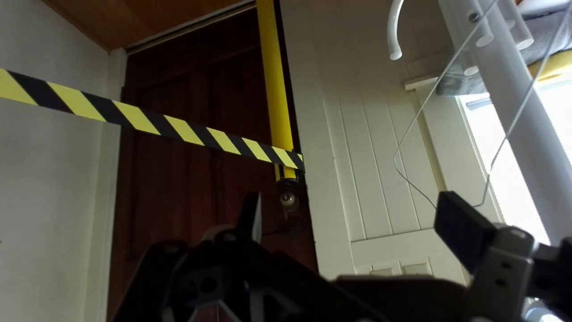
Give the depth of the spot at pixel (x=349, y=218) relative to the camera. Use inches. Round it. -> 43in.
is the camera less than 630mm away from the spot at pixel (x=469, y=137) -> No.
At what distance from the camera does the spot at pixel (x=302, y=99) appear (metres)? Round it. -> 1.31m.
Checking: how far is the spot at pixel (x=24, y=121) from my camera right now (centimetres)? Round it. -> 124cm.
